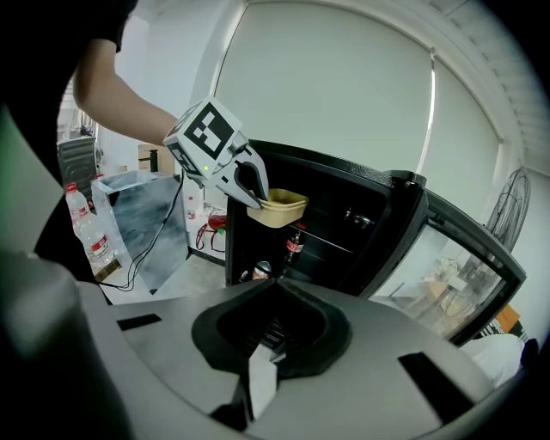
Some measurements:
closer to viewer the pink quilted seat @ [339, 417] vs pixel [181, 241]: not visible
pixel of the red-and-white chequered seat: not in the image
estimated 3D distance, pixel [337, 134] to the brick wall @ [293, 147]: brick wall not found
3D distance between pixel [219, 148] and the bottle @ [294, 245]: 38.3 centimetres
pixel [360, 126] depth estimate: 63.6 centimetres
depth to pixel [298, 276]: 60.8 centimetres
the container @ [277, 209] distance from lens: 25.8 centimetres
